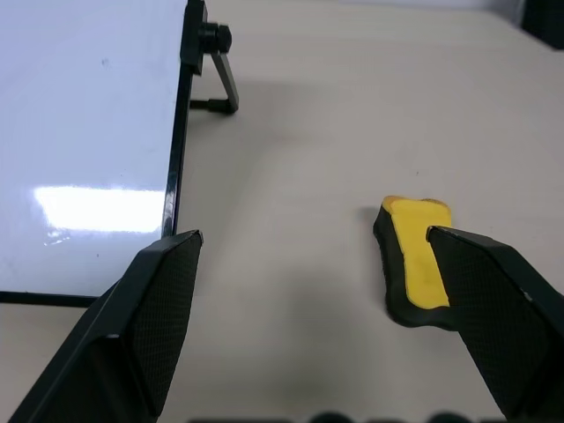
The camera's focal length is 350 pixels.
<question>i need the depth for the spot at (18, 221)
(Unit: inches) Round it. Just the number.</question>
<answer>6</answer>
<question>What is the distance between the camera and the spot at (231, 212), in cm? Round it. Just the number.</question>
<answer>21</answer>
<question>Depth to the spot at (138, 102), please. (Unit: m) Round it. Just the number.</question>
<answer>0.17</answer>
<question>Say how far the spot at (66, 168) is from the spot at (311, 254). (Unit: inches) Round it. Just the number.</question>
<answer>5</answer>
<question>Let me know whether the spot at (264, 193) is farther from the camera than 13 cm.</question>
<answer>Yes.</answer>
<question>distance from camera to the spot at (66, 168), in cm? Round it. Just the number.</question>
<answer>16</answer>
